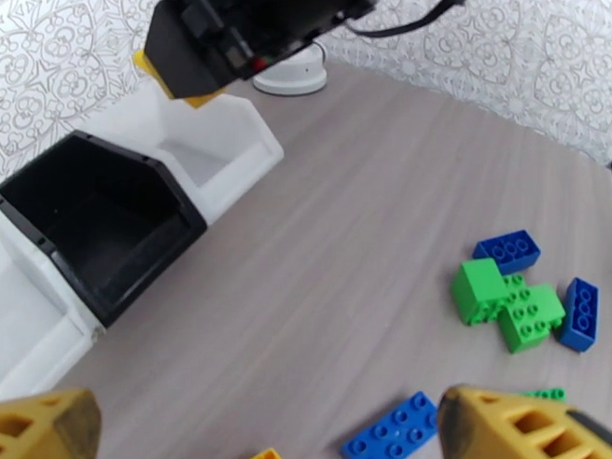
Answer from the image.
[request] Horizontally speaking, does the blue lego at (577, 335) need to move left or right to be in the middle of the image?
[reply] Left.
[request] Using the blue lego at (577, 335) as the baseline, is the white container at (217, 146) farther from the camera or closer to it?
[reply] Farther.
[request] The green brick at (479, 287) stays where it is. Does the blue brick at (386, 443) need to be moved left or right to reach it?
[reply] Right.
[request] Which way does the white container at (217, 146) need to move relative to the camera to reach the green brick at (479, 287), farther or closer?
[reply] Closer.
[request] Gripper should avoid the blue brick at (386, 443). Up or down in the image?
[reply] Up.
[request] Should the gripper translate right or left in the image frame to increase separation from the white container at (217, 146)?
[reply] Right.
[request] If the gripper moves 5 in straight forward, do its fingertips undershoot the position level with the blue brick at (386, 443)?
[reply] No.
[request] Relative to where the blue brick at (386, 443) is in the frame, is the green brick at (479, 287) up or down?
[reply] Up.
